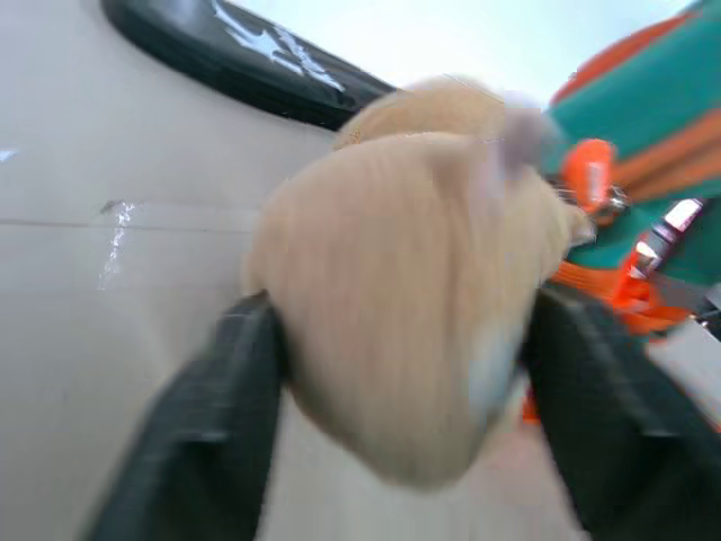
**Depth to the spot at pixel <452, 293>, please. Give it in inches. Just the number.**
2.9

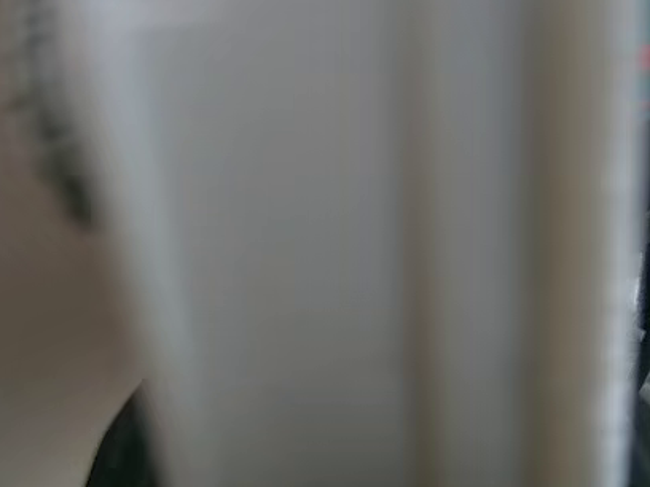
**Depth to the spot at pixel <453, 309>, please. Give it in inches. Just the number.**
2.4

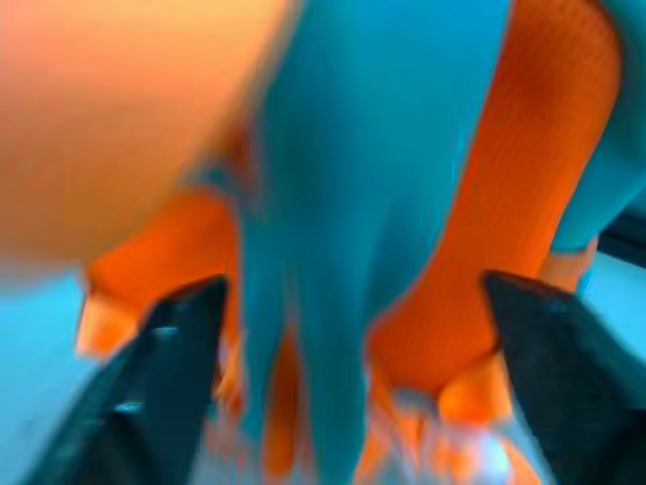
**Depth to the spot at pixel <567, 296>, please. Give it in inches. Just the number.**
3.1

